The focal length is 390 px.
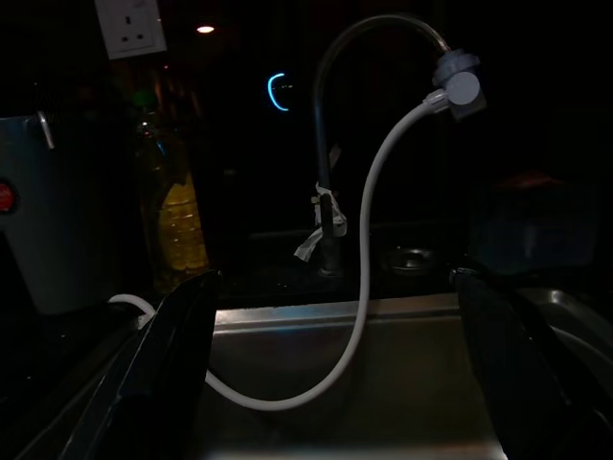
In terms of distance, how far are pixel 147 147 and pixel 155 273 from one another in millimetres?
171

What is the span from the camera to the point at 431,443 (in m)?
0.462

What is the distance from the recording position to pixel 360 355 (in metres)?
0.452

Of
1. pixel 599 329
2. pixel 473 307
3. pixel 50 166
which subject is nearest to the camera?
pixel 473 307

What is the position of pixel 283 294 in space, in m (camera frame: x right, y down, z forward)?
(-0.031, 0.093, 0.490)

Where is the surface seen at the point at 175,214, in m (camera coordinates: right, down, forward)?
(-0.172, -0.009, 0.502)

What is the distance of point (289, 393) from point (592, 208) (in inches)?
16.52

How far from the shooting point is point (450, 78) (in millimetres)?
357

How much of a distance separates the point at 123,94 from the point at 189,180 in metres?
0.136

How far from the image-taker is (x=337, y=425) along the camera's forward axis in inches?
18.42

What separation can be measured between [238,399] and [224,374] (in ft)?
0.141

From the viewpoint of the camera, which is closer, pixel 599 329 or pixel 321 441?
pixel 599 329

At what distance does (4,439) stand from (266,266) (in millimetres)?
326

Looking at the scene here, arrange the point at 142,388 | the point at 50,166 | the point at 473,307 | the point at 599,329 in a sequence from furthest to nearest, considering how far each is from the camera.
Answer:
the point at 50,166
the point at 599,329
the point at 473,307
the point at 142,388

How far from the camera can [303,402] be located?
1.413 ft

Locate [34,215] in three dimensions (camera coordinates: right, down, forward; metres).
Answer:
(-0.317, -0.006, 0.446)

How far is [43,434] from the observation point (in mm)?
331

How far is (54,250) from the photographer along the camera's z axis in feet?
1.511

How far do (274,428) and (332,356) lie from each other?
4.69 inches

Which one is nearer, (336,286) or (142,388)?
(142,388)

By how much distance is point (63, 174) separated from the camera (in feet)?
1.481

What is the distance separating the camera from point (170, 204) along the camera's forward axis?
0.500m

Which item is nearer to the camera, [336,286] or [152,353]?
[152,353]
